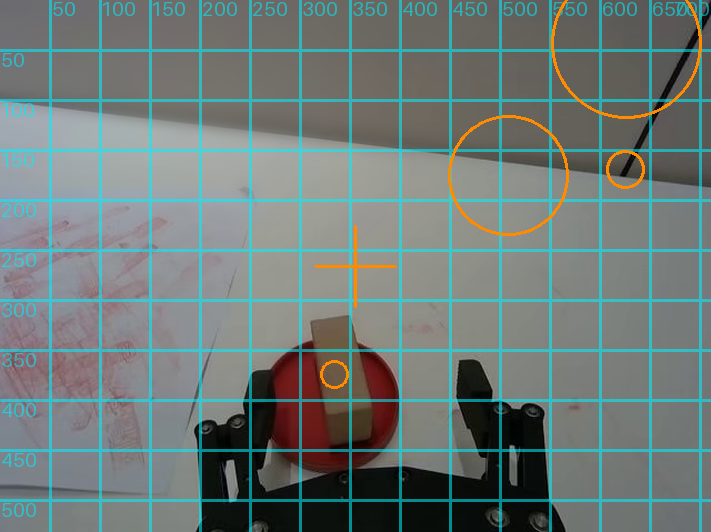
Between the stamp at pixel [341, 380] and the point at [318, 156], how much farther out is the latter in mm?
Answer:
185
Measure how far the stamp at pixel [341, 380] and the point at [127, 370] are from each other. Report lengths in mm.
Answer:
118
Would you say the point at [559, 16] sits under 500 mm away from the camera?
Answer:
yes
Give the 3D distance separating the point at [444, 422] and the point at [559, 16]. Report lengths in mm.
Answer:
268
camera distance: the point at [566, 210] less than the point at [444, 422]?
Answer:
no
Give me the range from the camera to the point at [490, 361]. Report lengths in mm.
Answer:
228
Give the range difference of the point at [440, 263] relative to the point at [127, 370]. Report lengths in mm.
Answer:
62
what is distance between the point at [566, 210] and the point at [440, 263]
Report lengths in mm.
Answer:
113
